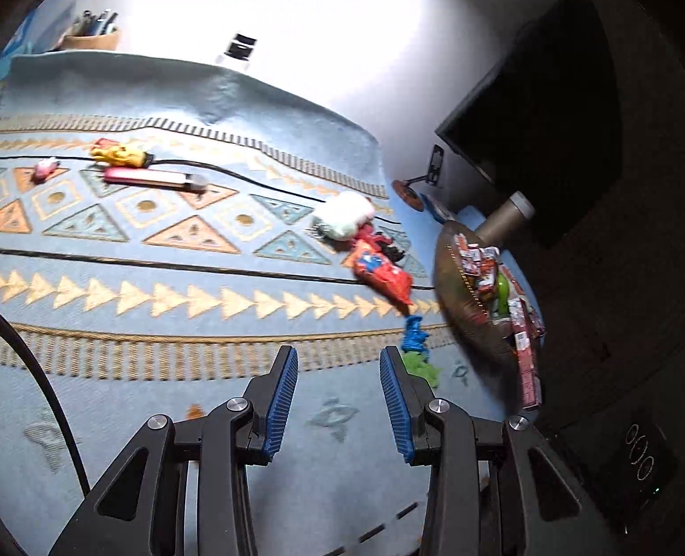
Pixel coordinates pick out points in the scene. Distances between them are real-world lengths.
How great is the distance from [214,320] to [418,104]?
1.666ft

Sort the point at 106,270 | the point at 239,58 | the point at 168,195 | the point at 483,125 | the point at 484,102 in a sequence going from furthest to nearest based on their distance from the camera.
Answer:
the point at 483,125
the point at 484,102
the point at 239,58
the point at 168,195
the point at 106,270

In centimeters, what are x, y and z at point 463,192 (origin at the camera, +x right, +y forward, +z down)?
(33.2, 66.9, -23.3)

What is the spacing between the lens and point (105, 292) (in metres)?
0.13

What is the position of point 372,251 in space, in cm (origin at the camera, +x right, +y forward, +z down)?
(3.5, 30.9, -3.0)

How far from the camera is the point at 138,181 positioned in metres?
0.19

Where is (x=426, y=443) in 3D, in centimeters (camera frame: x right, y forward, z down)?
(2.4, 6.5, 4.7)

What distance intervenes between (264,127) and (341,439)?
37.8 centimetres

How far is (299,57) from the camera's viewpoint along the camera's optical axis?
314 mm

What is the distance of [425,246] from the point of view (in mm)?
462

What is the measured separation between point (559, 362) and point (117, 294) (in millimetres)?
1845

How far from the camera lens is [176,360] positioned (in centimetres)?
14.2

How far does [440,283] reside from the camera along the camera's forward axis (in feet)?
1.15

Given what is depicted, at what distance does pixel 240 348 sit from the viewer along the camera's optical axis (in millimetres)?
174

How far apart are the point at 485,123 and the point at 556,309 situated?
1275mm

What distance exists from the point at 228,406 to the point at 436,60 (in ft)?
1.86

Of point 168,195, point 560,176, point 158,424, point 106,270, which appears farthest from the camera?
point 560,176

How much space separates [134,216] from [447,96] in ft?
1.83

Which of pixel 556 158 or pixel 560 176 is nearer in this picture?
pixel 556 158

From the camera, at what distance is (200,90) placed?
0.24 metres

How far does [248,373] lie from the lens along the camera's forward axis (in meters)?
0.17

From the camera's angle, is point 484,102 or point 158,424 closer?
point 158,424

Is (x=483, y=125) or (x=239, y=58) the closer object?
(x=239, y=58)
